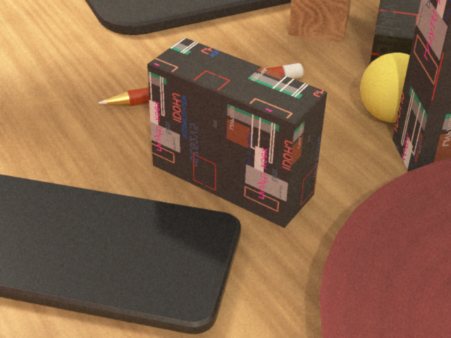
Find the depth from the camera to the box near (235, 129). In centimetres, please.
36.1 centimeters

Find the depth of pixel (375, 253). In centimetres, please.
34.6 centimeters

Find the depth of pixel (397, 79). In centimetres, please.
42.1 centimeters

